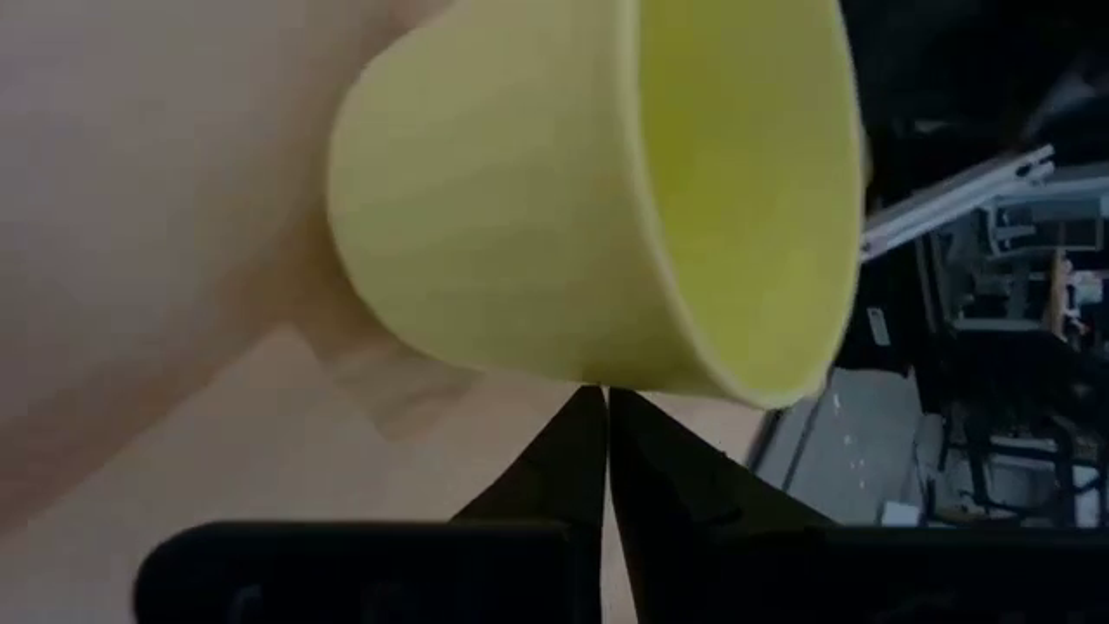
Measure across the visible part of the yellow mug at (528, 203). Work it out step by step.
Physical size ≈ 11.6 cm
Opposite edges: (330, 203), (862, 203)
Size in the image = 862 - 330 = 532 px
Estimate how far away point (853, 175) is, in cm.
12.4
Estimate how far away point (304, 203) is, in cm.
12.7
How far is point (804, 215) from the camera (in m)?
0.128
